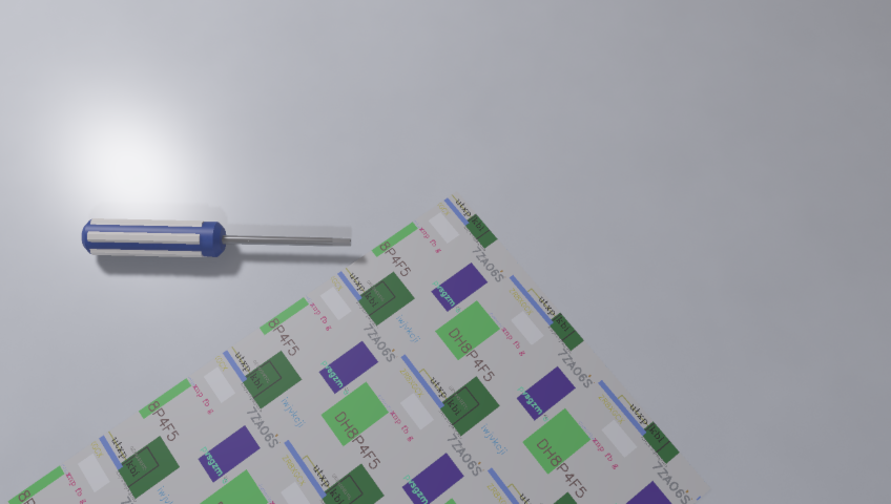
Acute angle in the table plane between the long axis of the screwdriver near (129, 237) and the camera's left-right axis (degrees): 1°
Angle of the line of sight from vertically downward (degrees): 22°
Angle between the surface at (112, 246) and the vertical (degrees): 37°
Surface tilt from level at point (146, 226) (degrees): 10°
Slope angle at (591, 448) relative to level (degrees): 0°
